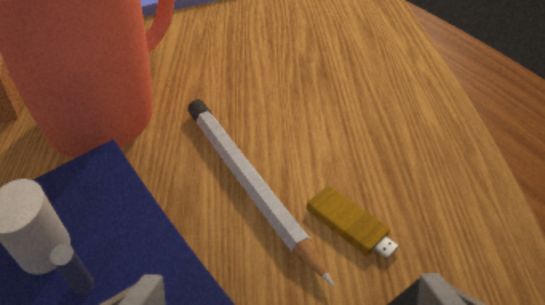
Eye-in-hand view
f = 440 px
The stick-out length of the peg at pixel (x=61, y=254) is 20 mm.
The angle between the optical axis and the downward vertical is 45°.
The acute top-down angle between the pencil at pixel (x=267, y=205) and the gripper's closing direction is 57°.
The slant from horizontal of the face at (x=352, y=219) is 0°.
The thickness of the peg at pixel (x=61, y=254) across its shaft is 8 mm.
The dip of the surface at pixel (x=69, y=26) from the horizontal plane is 89°.
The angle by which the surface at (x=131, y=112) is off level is 83°.
